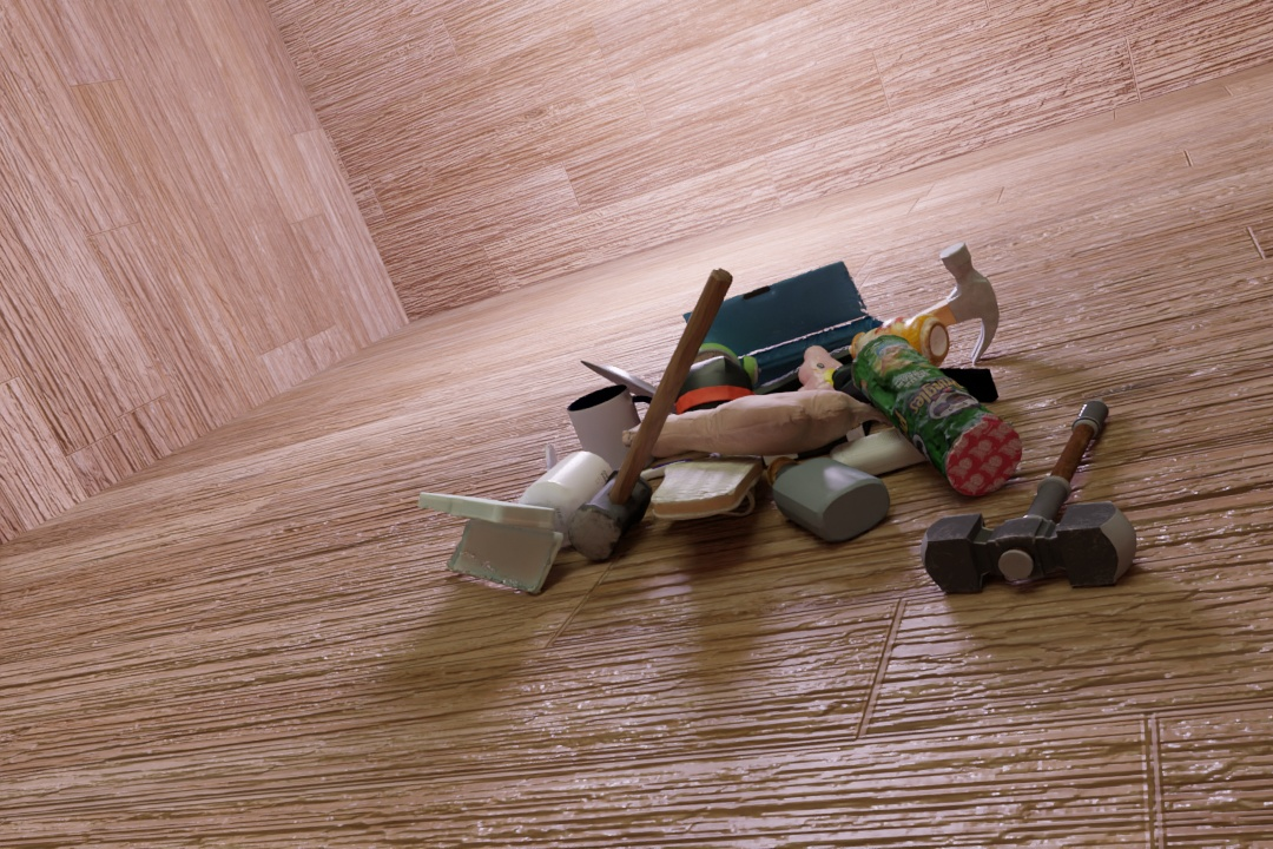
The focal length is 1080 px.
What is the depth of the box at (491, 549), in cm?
112.6
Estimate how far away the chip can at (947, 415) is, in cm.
100.8
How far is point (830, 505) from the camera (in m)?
0.981
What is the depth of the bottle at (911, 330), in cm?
119.6
